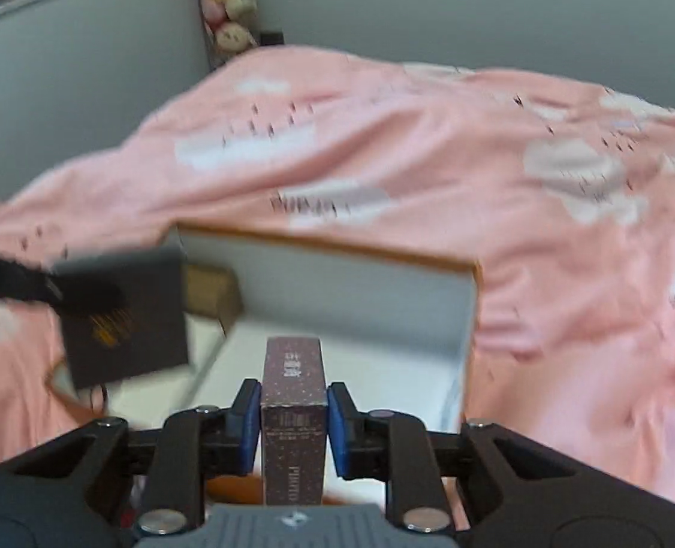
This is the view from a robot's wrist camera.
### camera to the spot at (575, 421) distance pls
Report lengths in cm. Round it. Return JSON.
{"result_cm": 25}

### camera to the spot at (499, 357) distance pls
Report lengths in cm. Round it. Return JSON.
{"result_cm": 39}

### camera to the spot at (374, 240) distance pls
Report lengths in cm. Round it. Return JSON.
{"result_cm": 50}

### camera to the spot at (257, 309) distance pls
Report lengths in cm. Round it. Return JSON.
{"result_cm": 46}

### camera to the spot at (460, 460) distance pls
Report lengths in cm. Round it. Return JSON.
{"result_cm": 9}

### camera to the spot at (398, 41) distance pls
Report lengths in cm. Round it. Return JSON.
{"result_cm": 168}

